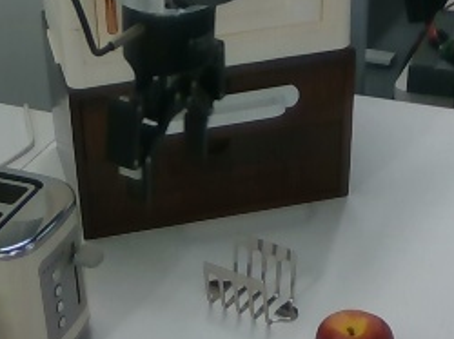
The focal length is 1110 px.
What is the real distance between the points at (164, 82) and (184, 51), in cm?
3.7
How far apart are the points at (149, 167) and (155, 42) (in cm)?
11.0
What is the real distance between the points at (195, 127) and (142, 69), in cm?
12.3
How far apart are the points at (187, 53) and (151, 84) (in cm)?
3.9
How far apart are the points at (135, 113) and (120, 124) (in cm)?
2.1
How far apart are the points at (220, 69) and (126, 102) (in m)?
0.13
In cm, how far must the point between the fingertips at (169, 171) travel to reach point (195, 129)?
4.7
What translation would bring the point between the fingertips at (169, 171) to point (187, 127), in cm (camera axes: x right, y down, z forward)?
1.8, -3.9, 2.0
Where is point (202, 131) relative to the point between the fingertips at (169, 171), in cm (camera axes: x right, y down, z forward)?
3.0, -3.6, 1.2
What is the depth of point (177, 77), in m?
0.90
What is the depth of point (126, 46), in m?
0.88
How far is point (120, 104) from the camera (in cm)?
86.8
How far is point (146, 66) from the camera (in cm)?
87.4
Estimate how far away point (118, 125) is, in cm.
87.8
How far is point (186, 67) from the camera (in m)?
0.87
